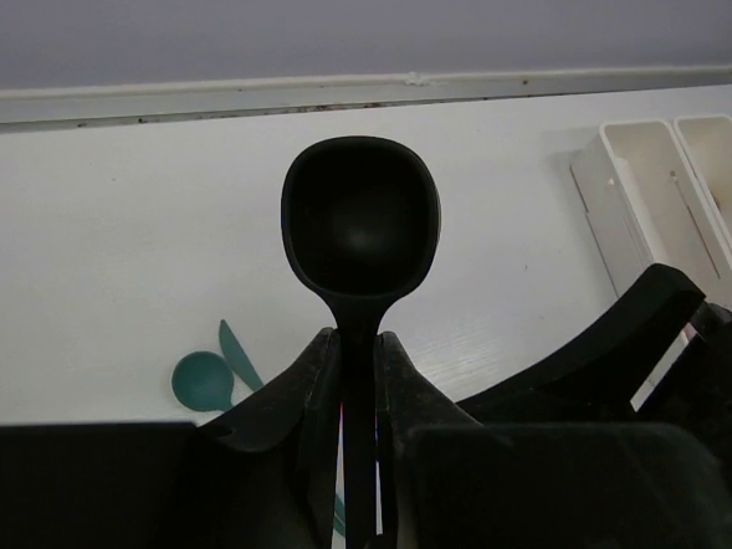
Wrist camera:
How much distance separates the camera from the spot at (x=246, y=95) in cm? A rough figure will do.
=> 46 cm or so.
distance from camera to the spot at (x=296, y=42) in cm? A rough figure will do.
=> Roughly 43 cm from the viewpoint.
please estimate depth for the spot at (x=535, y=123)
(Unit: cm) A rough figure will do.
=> Approximately 53 cm.
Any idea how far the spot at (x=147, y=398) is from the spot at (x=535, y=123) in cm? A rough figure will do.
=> Best guess: 46 cm.
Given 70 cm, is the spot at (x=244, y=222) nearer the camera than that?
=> yes
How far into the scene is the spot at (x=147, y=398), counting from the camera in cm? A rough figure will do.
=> That's 35 cm.
